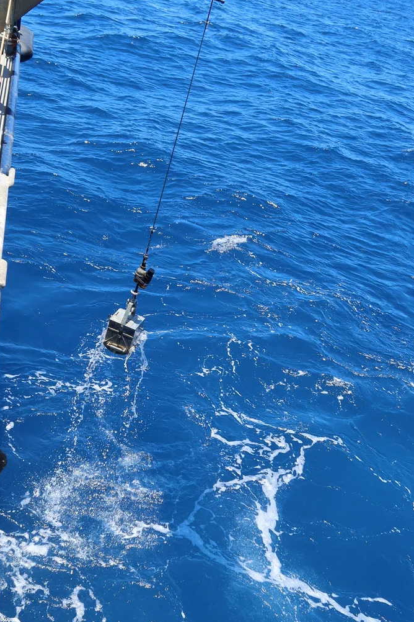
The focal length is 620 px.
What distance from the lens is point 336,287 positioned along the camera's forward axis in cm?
1215

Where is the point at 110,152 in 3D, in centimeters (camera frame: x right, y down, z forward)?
(-232, -381, 1457)

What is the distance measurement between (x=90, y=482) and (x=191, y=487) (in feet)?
4.04

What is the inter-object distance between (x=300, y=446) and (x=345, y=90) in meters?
23.5

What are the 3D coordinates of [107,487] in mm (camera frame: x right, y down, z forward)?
(-1127, 1987, 6979)

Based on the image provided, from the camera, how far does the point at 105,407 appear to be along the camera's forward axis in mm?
8023

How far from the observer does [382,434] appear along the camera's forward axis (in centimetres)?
918

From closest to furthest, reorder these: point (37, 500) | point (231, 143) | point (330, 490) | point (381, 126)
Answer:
point (37, 500) → point (330, 490) → point (231, 143) → point (381, 126)

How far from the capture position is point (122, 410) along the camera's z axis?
8067 mm

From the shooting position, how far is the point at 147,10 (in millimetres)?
32739

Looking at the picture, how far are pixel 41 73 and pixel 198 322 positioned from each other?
1289 cm

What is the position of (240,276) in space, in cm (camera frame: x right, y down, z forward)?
(63, -65, 1154)

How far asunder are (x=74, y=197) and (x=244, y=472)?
7.04 m

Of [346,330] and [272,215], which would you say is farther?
[272,215]

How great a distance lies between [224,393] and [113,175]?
6.76 m

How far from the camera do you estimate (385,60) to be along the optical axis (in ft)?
127

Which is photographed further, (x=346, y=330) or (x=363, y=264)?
(x=363, y=264)

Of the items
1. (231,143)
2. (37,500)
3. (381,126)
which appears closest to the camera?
(37,500)

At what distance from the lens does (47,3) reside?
2949cm

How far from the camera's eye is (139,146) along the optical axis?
1516cm

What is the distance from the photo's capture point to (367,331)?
1119 centimetres

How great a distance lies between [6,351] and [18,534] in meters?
2.86

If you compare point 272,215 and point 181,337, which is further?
point 272,215
